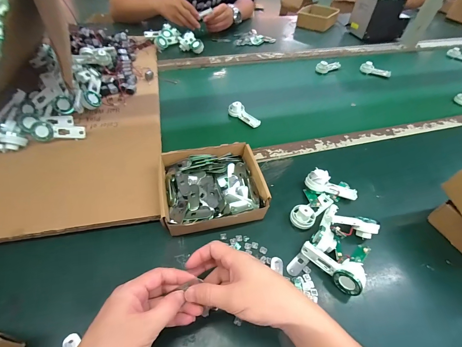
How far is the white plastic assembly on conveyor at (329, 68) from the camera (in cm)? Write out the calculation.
Edges: (315, 65), (340, 67)
True span ≈ 8.0 cm
Span in pixels = sqrt((340 - 315)^2 + (67 - 65)^2) = 25 px
Focal length ≈ 250 px
Depth = focal length * true span / span in pixels = 250 * 8.0 / 25 = 80.0 cm
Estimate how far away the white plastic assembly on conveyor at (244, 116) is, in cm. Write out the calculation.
Edges: (230, 104), (255, 128)
True span ≈ 8.5 cm
Span in pixels = sqrt((255 - 230)^2 + (128 - 104)^2) = 35 px
Depth = focal length * true span / span in pixels = 250 * 8.5 / 35 = 60.7 cm
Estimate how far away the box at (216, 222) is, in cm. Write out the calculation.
Edges: (159, 196), (271, 196)
True span ≈ 19.3 cm
Span in pixels = 271 - 159 = 112 px
Depth = focal length * true span / span in pixels = 250 * 19.3 / 112 = 43.1 cm
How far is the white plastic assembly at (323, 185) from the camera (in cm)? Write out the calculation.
Edges: (305, 177), (357, 192)
True span ≈ 9.9 cm
Span in pixels = sqrt((357 - 305)^2 + (192 - 177)^2) = 54 px
Depth = focal length * true span / span in pixels = 250 * 9.9 / 54 = 45.8 cm
